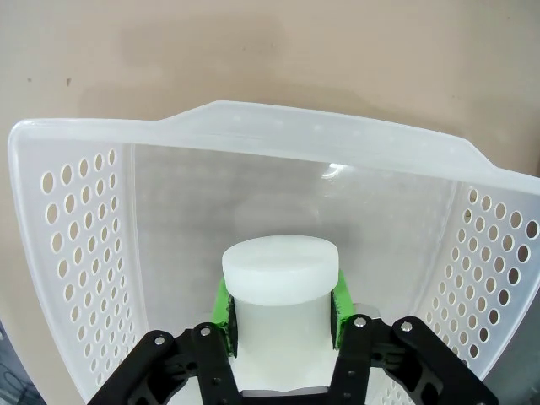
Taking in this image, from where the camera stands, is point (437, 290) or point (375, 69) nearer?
point (375, 69)

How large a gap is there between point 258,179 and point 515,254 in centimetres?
13.2

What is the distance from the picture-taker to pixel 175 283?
17.1 centimetres

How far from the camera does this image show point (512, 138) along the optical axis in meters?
0.14

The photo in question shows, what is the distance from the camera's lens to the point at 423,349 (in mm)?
85

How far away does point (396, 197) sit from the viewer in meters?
0.15

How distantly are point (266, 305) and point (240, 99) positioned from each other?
0.09 metres

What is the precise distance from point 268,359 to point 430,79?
15.5cm

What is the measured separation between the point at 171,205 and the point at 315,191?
0.07 m

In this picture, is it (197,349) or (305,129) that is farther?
(197,349)

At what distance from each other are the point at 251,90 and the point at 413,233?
0.12 metres

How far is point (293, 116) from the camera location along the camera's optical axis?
69 mm

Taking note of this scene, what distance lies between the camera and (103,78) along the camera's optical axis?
0.13 metres

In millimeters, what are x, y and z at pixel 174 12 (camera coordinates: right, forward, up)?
(-45, 120, 92)

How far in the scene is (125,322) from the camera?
16.1cm

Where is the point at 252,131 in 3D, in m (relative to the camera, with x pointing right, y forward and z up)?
(-0.004, 0.070, 0.018)

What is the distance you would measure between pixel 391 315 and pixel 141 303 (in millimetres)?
162

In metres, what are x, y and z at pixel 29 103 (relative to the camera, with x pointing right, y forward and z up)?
(-0.140, 0.131, 0.060)

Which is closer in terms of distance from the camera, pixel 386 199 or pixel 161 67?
pixel 161 67

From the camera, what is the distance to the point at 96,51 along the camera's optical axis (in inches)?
4.90

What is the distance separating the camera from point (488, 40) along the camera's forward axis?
0.12 meters

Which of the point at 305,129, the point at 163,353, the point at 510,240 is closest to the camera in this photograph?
the point at 305,129

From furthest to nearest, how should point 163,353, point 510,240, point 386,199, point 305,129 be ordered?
1. point 386,199
2. point 510,240
3. point 163,353
4. point 305,129
